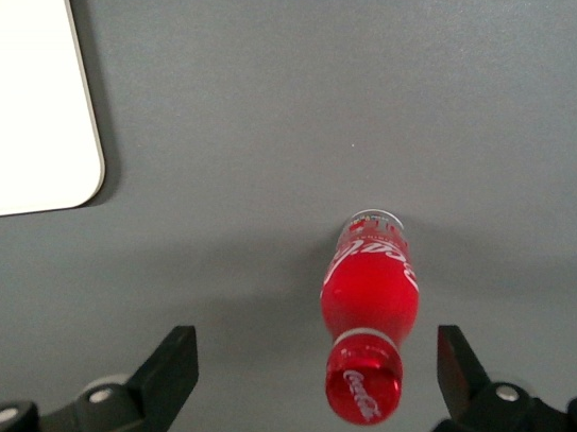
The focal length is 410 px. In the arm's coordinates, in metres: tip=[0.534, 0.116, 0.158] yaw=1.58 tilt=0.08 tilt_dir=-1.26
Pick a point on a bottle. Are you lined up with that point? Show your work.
Bottle: at (370, 290)
Where the gripper would land: (324, 292)
Error right in the image ≈ 0.021 m
Error up in the image ≈ 0.005 m
Image right, in the arm's axes = (cos(yaw), sin(yaw)) = (cos(1.58), sin(1.58)) = (-0.009, 1.000)
Image up, in the arm's axes = (-sin(yaw), cos(yaw)) = (-1.000, -0.009)
Move = error right × image right + error up × image up = 0.021 × (-0.009, 1.000) + 0.005 × (-1.000, -0.009) = (-0.005, 0.021) m
New position = tip + move = (0.534, 0.116) + (-0.005, 0.021) = (0.529, 0.137) m
Length of the move = √((-0.005)² + 0.021²) = 0.022 m
Lined up (within 0.02 m)? 0.022 ≥ 0.02, so no
